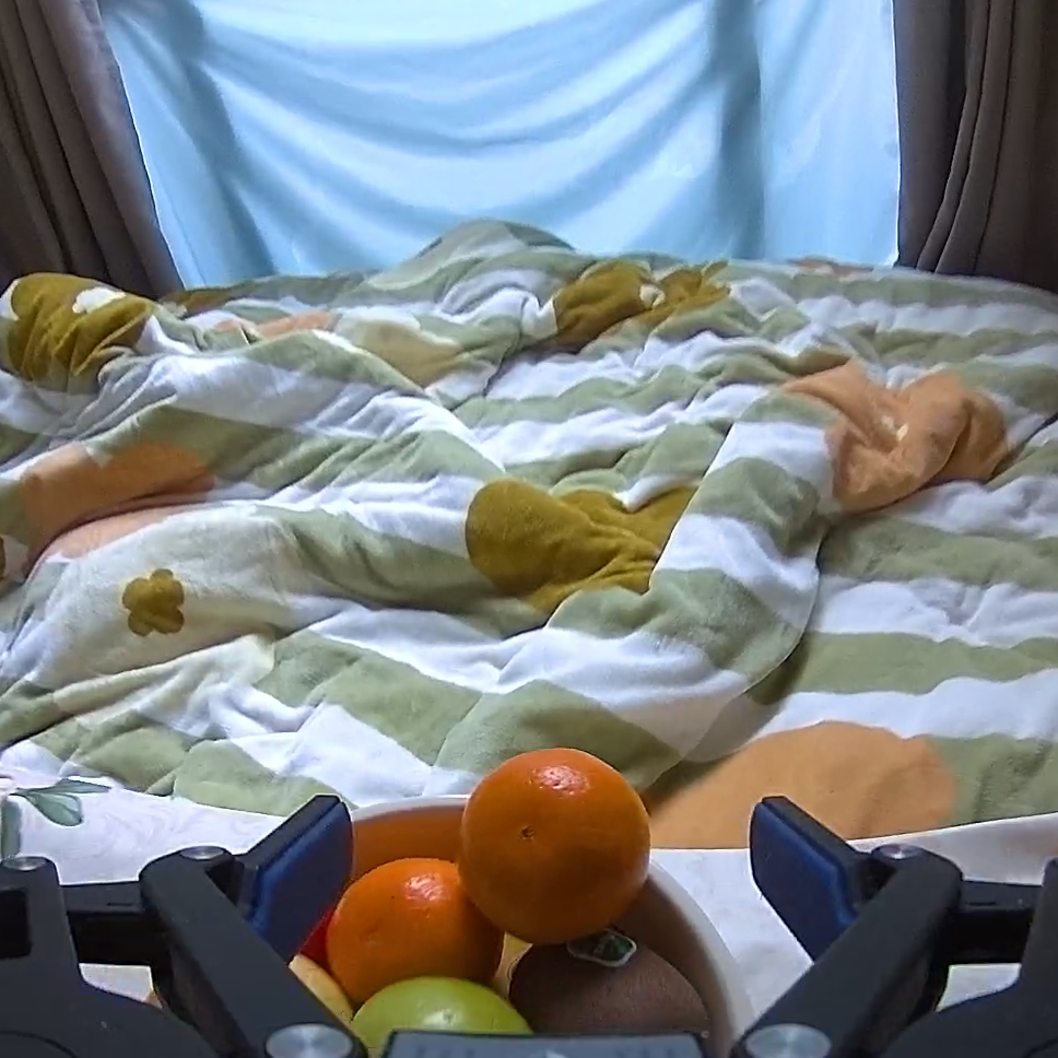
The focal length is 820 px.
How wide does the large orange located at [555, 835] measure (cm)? 5.4
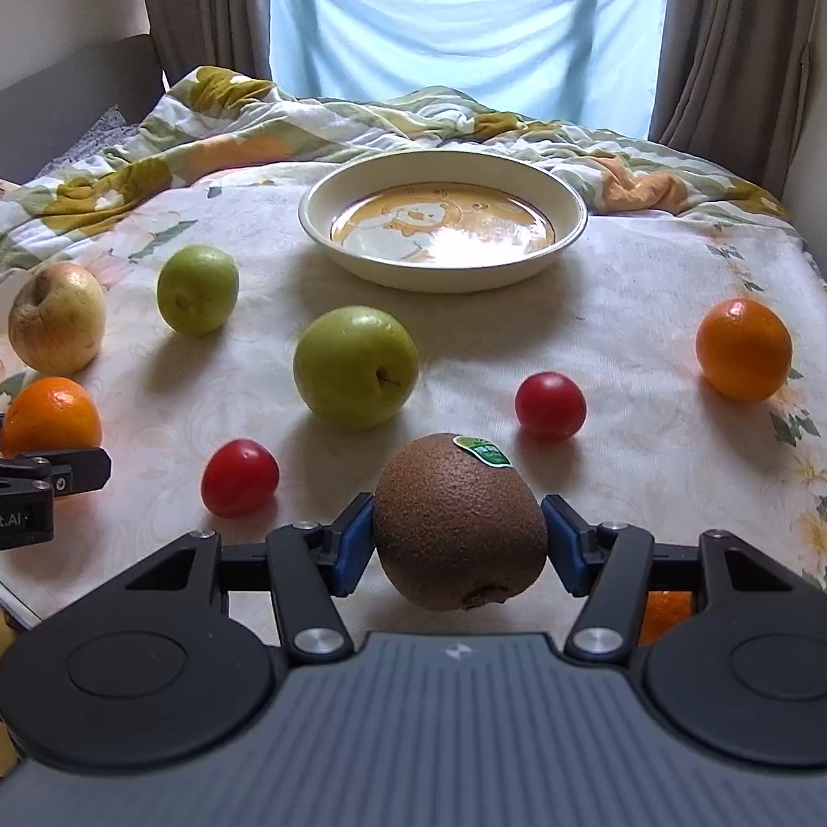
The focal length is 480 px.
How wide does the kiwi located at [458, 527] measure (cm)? 4.3
